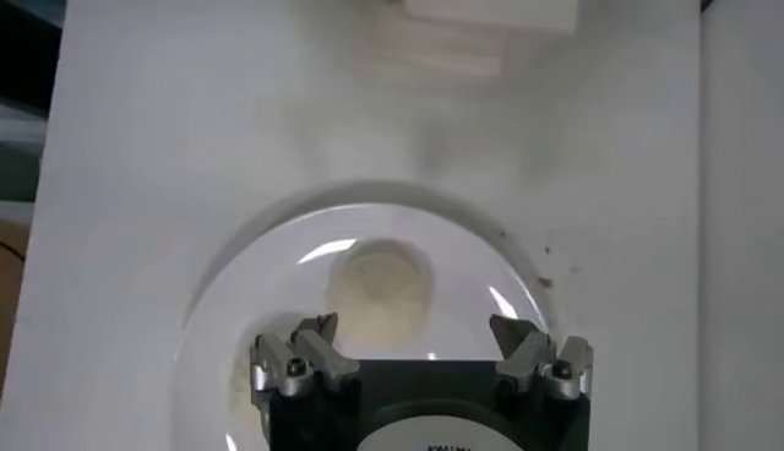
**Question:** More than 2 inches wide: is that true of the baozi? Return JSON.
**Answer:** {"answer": true}

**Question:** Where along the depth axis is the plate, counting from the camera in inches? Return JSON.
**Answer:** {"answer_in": 12.8}

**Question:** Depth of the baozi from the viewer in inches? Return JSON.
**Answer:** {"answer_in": 13.6}

